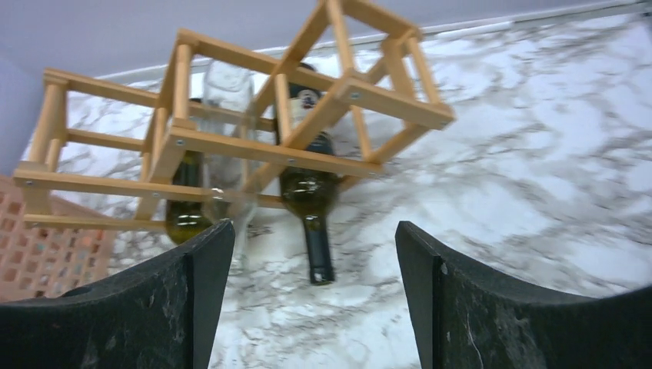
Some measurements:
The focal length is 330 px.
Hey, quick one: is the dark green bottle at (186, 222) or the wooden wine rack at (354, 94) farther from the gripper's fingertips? The dark green bottle.
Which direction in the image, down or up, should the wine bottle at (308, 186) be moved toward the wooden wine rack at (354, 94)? Up.
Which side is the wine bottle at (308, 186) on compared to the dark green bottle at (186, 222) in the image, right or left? Right.
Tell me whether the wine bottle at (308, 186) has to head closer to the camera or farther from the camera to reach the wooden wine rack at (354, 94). Closer.
